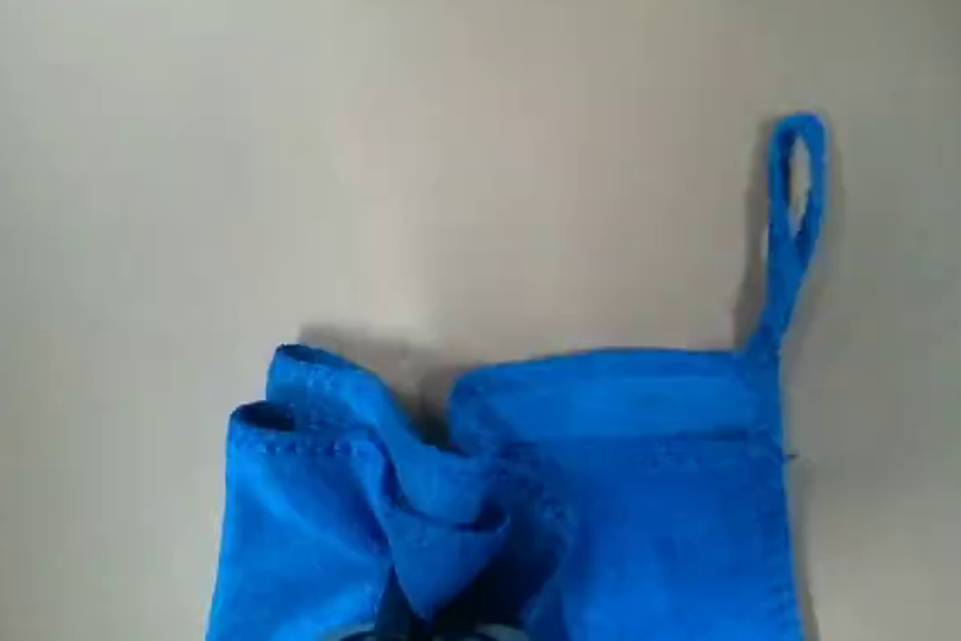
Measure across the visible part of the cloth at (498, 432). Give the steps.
Real size ≈ 12.2 cm
Opposite edges: (229, 427), (781, 438)
Size in pixels = sqrt((781 - 229)^2 + (438 - 427)^2) = 552 px
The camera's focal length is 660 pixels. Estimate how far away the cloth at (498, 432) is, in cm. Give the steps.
Depth = focal length * real size / size in pixels = 660 * 12.2 / 552 = 14.6 cm
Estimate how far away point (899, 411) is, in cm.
13.0
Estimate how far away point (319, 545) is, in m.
0.149
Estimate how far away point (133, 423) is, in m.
0.180
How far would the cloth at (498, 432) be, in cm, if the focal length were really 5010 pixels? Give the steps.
Depth = focal length * real size / size in pixels = 5010 * 12.2 / 552 = 110.7 cm
